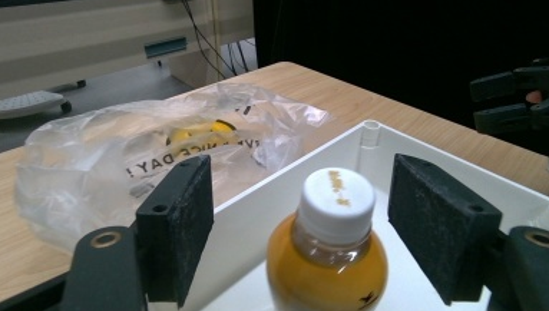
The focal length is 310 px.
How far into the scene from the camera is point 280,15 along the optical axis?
1.435 metres

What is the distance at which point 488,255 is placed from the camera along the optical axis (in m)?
0.070

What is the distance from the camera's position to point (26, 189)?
0.241 m

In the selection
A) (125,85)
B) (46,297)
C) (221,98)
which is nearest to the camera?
(46,297)

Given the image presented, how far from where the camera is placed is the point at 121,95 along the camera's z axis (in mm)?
1911

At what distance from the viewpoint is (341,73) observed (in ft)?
5.334

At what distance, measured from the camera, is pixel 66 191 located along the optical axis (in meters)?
0.246

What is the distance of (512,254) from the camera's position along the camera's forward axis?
0.202ft

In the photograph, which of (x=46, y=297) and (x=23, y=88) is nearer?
(x=46, y=297)

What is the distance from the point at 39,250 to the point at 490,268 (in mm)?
364

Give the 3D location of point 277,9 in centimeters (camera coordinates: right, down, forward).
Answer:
(1.3, -67.4, 143.8)

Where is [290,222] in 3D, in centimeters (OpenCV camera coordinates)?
(0.7, 3.1, 14.5)

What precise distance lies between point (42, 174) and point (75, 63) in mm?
1301

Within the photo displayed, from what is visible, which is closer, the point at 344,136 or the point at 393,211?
the point at 393,211

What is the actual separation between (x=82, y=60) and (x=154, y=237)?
1.530 metres

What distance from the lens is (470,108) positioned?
1.194 metres

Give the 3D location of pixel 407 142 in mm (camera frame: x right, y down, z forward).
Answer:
(137, -13, 320)

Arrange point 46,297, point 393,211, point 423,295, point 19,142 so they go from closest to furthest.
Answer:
point 46,297
point 393,211
point 423,295
point 19,142

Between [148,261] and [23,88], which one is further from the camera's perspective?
[23,88]

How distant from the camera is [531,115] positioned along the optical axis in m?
0.280

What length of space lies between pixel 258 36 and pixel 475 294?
1.594 meters

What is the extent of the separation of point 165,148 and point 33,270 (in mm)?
174

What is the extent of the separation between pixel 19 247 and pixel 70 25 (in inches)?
48.51
